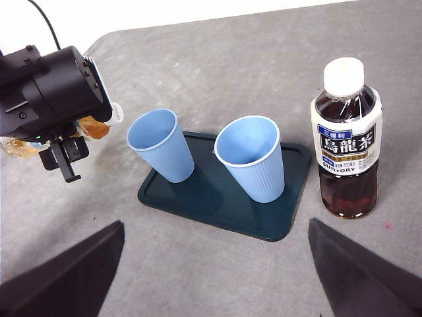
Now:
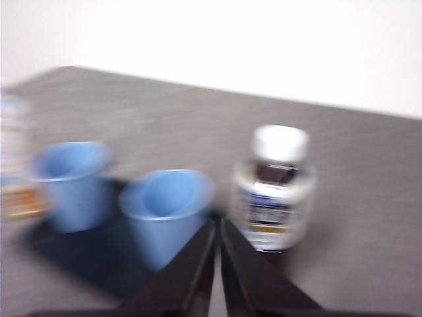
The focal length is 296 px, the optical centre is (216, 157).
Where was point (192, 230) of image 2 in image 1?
[272, 169]
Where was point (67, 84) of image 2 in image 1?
[118, 51]
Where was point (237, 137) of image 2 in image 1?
[294, 62]
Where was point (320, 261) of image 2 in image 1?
[404, 172]
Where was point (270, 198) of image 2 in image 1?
[346, 131]
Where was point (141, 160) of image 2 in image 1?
[207, 110]
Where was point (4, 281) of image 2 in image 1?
[132, 234]
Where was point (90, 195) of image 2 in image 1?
[175, 155]
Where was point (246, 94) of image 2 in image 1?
[294, 9]
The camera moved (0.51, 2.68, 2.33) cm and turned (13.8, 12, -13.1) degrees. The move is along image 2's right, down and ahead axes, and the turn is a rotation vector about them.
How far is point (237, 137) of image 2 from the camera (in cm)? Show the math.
Same point in image 1: (294, 62)
Lens distortion: small
Corrected for the turn = (294, 62) rotated by (-13.8, -12, 13.1) degrees = (239, 150)
Parallax in y = 150 - 137 = 13 px
Pixels from centre = 150 - 157 = -7 px
Depth = (focal length * move down - pixels from centre * move ahead) / parallax = (296 * 2.68 - (-7) * 2.33) / 13 = (793.28 - (-16.31)) / 13 = 809.59 / 13 = 62.3 cm
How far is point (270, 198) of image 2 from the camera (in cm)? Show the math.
Same point in image 1: (346, 131)
Lens distortion: small
Corrected for the turn = (346, 131) rotated by (-13.8, -12, 13.1) degrees = (274, 224)
Parallax in y = 224 - 198 = 26 px
Pixels from centre = 224 - 157 = 67 px
Depth = (focal length * move down - pixels from centre * move ahead) / parallax = (296 * 2.68 - 67 * 2.33) / 26 = (793.28 - 156.11) / 26 = 637.17 / 26 = 24.5 cm
